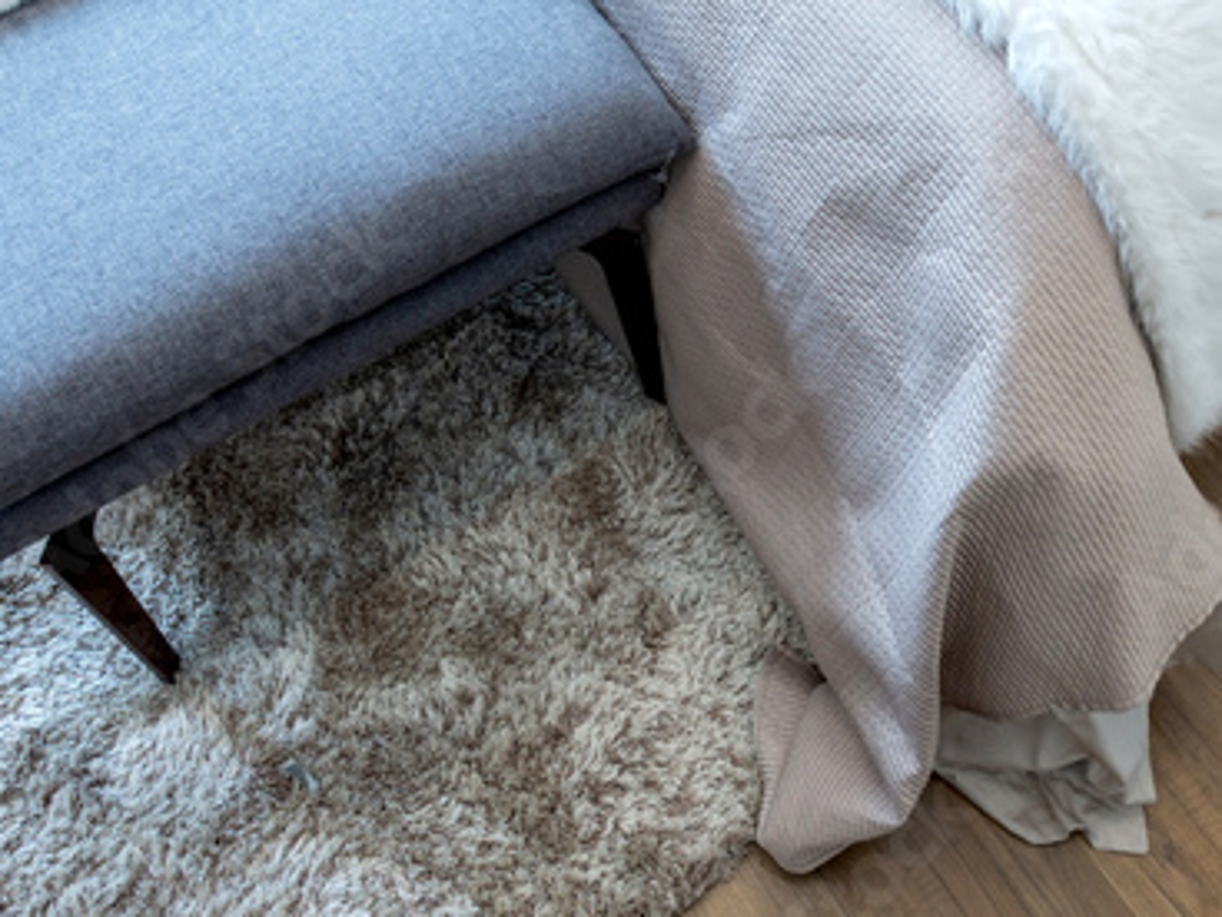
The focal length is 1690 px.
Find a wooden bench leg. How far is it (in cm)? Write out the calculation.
Pixel: (632, 304)
Endpoints: (612, 230), (659, 400)
Span in the image = sqrt((659 - 612)**2 + (400 - 230)**2) = 176 px
Actual span ~ 14.4 cm
Depth = focal length * actual span / span in the image = 1690 * 14.4 / 176 = 138.3 cm
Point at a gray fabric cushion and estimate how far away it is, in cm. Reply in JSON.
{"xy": [303, 370], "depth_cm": 120.7}
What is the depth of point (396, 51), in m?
1.192
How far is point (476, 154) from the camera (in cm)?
117.0
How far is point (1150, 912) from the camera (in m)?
1.308
